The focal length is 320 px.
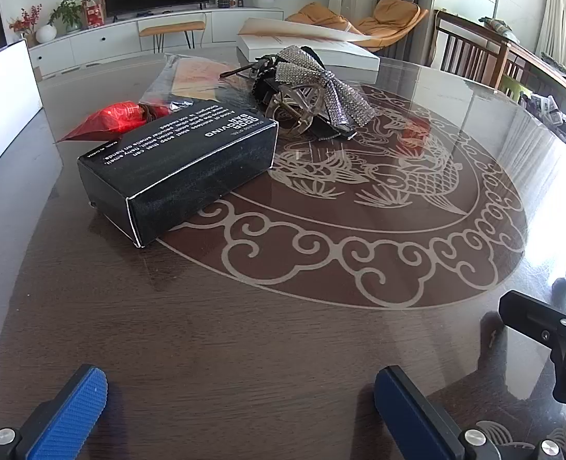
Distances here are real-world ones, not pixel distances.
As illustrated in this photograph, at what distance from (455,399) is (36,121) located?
17.21 inches

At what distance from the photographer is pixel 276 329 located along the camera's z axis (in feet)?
0.409

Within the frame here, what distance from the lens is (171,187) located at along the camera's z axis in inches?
5.53

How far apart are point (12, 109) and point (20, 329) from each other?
272mm

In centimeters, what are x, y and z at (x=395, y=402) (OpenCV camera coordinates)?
(3.9, 5.3, 8.8)

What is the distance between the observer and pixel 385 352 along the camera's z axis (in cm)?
12.2

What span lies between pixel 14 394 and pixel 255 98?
275 mm

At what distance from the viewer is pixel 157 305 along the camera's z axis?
0.126m

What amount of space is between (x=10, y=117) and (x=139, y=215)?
0.263 m

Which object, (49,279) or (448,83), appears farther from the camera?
(448,83)

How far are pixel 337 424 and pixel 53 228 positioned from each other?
0.181 metres

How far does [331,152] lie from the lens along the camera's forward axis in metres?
0.232

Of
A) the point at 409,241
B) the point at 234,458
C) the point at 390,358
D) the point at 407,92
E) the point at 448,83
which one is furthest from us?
the point at 448,83

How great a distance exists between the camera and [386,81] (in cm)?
41.4

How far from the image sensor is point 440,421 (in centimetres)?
6.9

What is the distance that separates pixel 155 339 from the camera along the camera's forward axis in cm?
11.5

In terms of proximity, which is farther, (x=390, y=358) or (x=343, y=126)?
(x=343, y=126)

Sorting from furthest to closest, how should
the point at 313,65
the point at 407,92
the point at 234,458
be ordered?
the point at 407,92
the point at 313,65
the point at 234,458

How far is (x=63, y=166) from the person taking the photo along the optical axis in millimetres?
202

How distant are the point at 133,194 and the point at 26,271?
8.1cm

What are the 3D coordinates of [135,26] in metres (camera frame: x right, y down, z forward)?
(-1.094, -1.726, 2.033)

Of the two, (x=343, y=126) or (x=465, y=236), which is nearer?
(x=465, y=236)

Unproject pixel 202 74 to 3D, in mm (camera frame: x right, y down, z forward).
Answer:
(-75, -160, 291)
